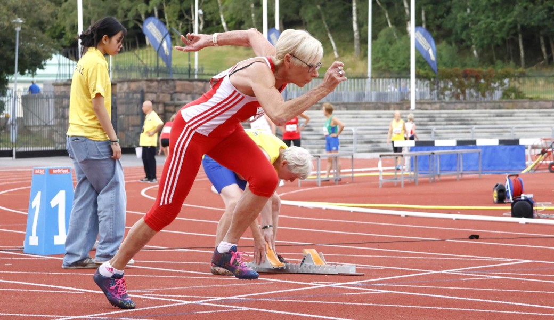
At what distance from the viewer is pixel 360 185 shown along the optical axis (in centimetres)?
1859

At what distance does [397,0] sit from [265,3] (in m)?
40.4

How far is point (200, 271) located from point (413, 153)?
11.1 m

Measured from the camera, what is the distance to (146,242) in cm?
529

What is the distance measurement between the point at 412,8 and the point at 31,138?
17.8m

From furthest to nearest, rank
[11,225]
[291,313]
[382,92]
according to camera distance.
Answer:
[382,92], [11,225], [291,313]

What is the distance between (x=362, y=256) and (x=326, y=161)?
784 inches

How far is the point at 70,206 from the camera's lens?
27.9ft

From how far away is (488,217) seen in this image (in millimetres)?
11195

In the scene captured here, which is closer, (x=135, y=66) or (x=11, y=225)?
(x=11, y=225)

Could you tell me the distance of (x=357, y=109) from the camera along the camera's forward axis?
131 feet

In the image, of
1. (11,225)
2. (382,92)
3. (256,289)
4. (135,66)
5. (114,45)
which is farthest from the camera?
(382,92)

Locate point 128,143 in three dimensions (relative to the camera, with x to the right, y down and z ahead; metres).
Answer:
(-5.31, -0.58, 31.81)

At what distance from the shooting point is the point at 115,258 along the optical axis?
533 cm

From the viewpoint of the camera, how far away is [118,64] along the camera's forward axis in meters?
33.6

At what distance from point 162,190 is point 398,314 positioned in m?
1.56

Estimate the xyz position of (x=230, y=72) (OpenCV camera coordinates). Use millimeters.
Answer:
(-280, -527, 5359)

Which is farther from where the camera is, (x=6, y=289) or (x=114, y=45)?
(x=114, y=45)

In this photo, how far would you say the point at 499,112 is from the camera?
39500 mm

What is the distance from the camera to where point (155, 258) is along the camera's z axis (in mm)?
8047

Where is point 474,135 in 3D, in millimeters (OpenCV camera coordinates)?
(7509, -940, 33844)

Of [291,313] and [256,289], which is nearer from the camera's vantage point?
[291,313]

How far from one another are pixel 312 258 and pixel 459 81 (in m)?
37.8
